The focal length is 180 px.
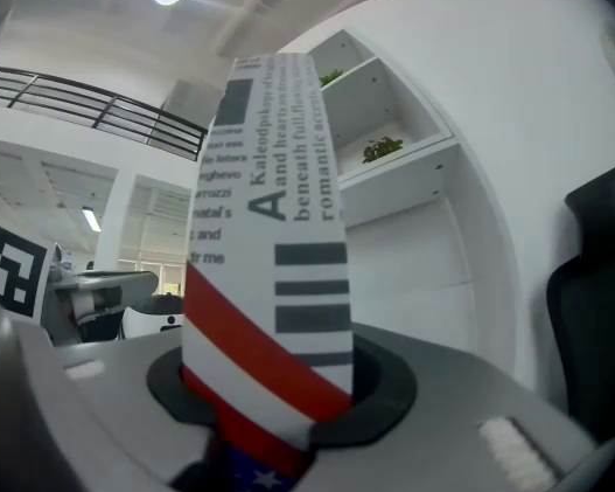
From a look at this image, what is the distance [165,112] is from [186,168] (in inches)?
44.62

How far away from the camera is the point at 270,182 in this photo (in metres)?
0.067

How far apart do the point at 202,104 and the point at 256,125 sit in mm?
4100

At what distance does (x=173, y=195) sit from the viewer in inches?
77.39

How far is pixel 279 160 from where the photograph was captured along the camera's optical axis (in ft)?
0.228

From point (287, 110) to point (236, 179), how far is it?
0.049 metres

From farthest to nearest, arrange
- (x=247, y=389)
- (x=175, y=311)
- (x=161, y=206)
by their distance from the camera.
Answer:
(x=161, y=206) > (x=175, y=311) > (x=247, y=389)

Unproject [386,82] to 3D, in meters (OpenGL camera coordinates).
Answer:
(0.238, 0.442, -0.360)

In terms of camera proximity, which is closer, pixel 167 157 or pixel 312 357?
pixel 312 357

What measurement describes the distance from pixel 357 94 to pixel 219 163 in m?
0.550

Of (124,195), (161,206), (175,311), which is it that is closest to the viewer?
(175,311)

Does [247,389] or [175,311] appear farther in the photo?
[175,311]

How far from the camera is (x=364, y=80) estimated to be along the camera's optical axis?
356 millimetres

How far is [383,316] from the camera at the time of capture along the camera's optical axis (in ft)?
1.549

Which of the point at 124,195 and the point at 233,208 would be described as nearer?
the point at 233,208

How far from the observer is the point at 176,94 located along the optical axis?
2.046 metres

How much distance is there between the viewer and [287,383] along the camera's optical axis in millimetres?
53

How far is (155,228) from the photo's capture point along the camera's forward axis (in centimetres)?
286.5

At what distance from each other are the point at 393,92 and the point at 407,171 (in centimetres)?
31.5

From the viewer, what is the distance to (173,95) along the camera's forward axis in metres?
2.008

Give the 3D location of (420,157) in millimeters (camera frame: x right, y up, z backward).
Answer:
(189, 140, -248)

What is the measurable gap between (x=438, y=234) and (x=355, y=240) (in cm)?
23.4

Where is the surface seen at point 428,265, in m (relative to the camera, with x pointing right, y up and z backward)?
(0.316, -0.055, -0.422)
